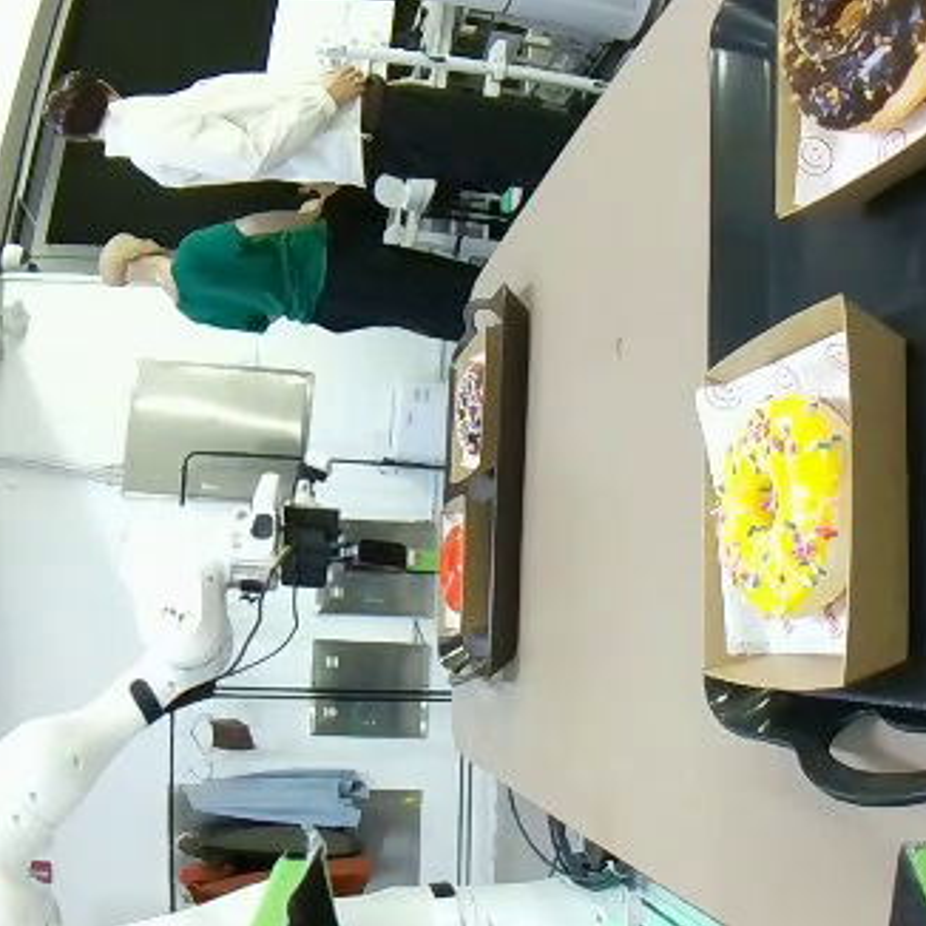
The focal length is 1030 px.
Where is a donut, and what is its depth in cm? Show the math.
Pixel: (779, 507)
Opposite edges: (782, 396), (782, 617)
Span in pixels = 617 − 396 = 221 px
Actual span ≈ 8.8 cm
Depth = focal length × actual span ÷ span in pixels = 1030 × 8.8 ÷ 221 = 41.0 cm
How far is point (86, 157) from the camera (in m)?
4.188
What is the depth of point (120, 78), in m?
4.046
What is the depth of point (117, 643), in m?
4.106
